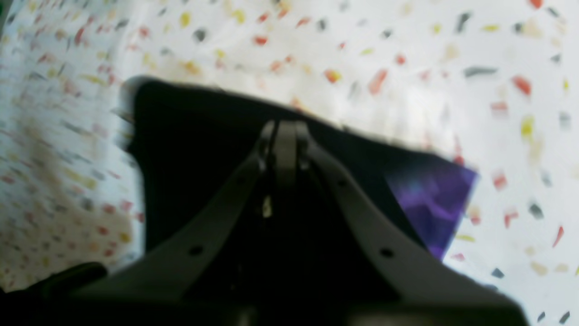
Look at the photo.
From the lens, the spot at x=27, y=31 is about 12 in away.
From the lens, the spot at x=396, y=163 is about 7 in away.
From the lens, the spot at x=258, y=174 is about 3 in away.
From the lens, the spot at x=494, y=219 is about 6 in away.
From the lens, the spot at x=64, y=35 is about 11 in away.
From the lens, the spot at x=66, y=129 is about 11 in away.
